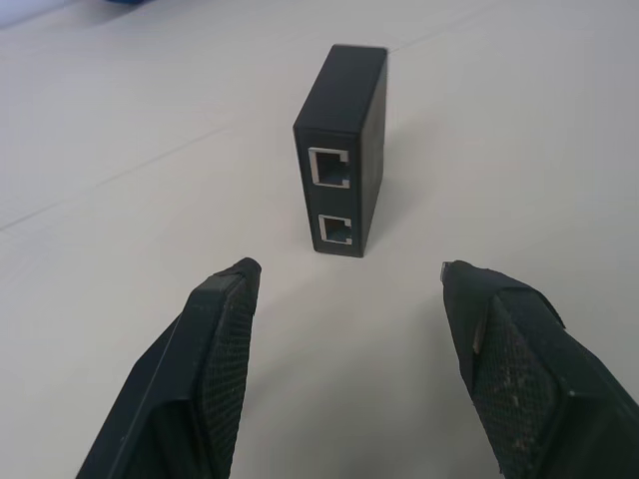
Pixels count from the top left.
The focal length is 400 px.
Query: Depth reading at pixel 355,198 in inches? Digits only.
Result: 4.8
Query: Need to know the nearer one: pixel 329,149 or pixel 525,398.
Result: pixel 525,398
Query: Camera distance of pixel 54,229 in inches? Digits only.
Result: 7.6
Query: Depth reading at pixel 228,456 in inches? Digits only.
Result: 2.8
